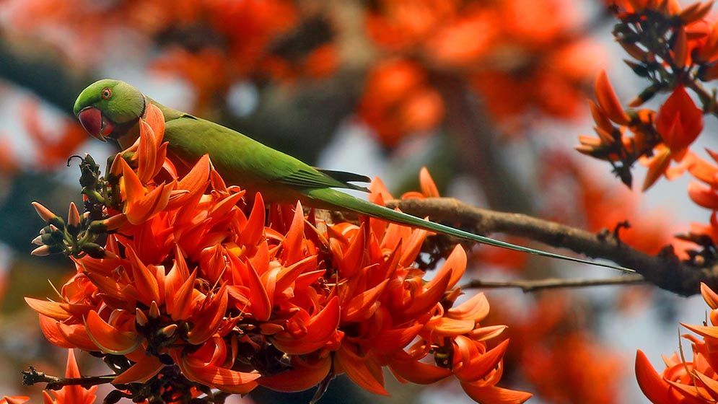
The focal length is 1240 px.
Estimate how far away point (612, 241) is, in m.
0.918
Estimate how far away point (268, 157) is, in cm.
86.1
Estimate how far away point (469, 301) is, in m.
0.837
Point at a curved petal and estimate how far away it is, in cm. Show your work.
Location: (299, 376)
Edge pixels: (260, 384), (330, 366)
Span in the image = √((330 − 260)² + (384 − 366)²) = 72 px
True span ≈ 4.4 cm
Depth = focal length × true span / span in the image = 1240 × 4.4 / 72 = 75.8 cm
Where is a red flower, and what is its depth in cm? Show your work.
Location: (679, 122)
Edge pixels: (678, 160), (680, 86)
Span in the image = √((680 − 678)² + (160 − 86)²) = 74 px
True span ≈ 5.5 cm
Depth = focal length × true span / span in the image = 1240 × 5.5 / 74 = 92.2 cm
